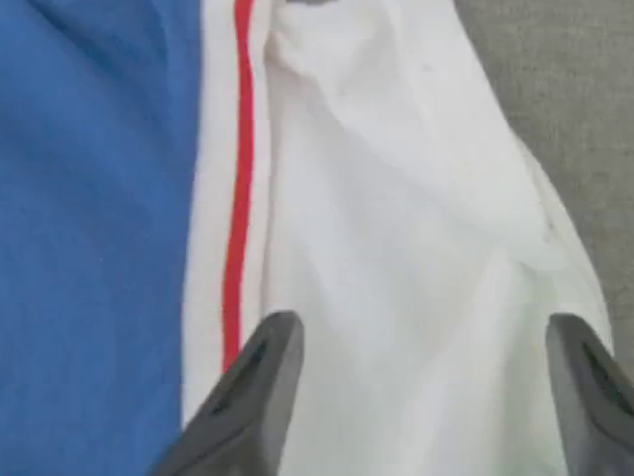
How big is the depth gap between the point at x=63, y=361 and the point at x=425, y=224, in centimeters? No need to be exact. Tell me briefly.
Estimated 2 cm.
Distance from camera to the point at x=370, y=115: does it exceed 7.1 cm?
yes
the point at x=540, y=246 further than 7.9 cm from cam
yes
